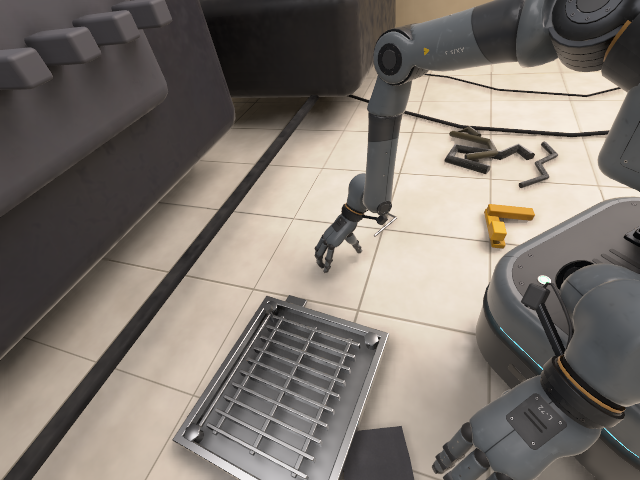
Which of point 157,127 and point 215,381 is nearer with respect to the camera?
point 215,381

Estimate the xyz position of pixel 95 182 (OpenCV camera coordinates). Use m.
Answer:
(-0.566, -0.145, 0.865)

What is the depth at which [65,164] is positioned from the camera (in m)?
0.72

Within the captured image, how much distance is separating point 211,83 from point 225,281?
2.321 ft

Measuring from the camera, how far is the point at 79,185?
82.8 cm

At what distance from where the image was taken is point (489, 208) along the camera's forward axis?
1.06 m

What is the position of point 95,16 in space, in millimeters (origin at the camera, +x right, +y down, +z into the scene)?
(-442, -440, 675)

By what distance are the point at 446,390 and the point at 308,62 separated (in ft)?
4.36

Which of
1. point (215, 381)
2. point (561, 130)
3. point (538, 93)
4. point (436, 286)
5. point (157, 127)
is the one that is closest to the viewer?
point (215, 381)

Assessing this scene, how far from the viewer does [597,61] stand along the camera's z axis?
0.44 m

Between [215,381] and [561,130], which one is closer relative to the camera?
[215,381]

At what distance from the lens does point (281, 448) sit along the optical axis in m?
0.70

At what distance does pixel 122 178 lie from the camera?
935mm

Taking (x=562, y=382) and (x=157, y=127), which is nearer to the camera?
(x=562, y=382)

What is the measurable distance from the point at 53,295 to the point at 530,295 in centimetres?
96.9

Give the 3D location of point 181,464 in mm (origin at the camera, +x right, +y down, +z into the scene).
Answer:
(-288, 467, 713)

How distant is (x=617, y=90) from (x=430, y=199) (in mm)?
1125

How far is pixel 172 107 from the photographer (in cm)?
106.6

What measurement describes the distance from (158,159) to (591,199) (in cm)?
134.7

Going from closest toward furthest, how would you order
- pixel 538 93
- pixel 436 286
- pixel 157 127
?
1. pixel 436 286
2. pixel 157 127
3. pixel 538 93

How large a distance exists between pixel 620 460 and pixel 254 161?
4.771 ft

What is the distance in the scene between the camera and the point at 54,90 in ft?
2.21

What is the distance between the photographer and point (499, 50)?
494 mm
